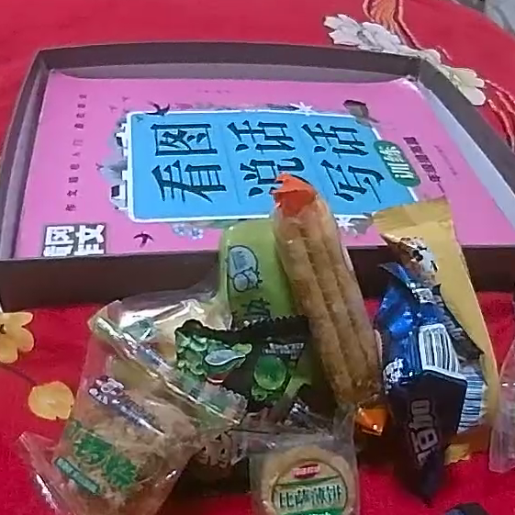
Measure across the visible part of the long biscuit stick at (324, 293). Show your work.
Real span ≈ 2.4 cm
Edge pixels: (296, 304), (357, 281)
Span in pixels = √((357 - 296)² + (304 - 281)²) = 65 px
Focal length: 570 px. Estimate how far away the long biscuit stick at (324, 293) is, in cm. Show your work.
Distance from the camera = focal length · real span / span in pixels = 570 · 2.4 / 65 = 21.0 cm
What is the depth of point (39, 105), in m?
0.337
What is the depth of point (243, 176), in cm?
31.2
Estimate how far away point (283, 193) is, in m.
0.191
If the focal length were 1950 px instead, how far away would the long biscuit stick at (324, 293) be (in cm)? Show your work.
Distance from the camera = focal length · real span / span in pixels = 1950 · 2.4 / 65 = 72.0 cm
